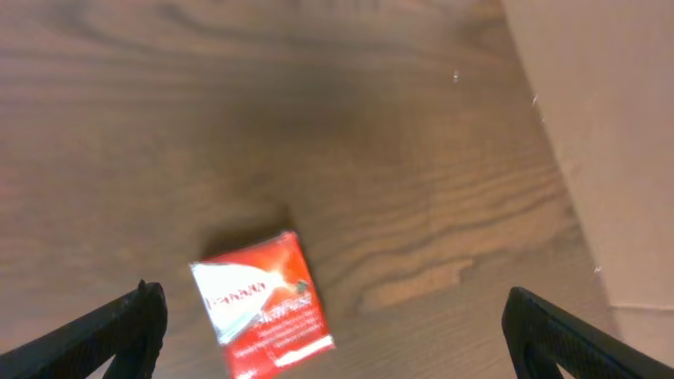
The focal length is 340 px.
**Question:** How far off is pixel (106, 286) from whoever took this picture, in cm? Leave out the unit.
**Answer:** 22.5

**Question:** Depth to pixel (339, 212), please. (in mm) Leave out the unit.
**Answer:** 291

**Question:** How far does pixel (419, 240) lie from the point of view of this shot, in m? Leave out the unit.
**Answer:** 0.309

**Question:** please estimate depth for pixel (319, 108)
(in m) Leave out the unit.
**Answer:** 0.309

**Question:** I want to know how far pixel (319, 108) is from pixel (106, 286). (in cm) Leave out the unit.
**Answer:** 21.2

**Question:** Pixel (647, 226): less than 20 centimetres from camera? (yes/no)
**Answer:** No

